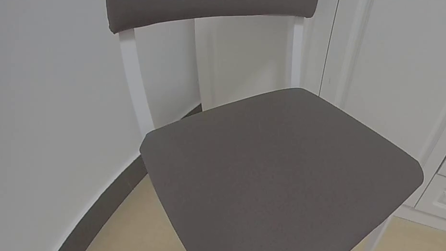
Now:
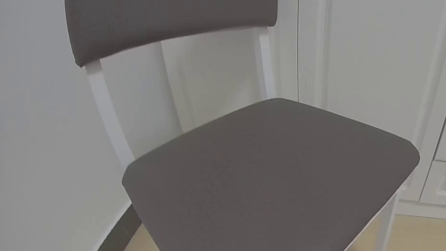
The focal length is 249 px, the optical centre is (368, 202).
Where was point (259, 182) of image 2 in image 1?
[273, 180]
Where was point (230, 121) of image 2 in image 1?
[252, 106]
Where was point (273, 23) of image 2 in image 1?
[310, 15]
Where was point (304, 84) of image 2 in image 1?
[329, 78]
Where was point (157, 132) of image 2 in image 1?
[174, 90]
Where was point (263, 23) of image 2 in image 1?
[301, 14]
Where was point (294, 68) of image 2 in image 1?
[322, 60]
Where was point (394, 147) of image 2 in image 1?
[402, 165]
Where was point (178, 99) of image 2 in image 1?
[202, 65]
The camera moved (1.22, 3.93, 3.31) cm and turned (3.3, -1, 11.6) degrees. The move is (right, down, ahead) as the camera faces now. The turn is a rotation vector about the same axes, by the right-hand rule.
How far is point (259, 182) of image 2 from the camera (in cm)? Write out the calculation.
Match in image 1: (273, 180)
Lens distortion: too large to triangulate
Depth ~ 30.2 cm
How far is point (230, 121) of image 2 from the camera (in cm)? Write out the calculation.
Match in image 1: (252, 106)
Lens distortion: too large to triangulate
Depth ~ 42.0 cm
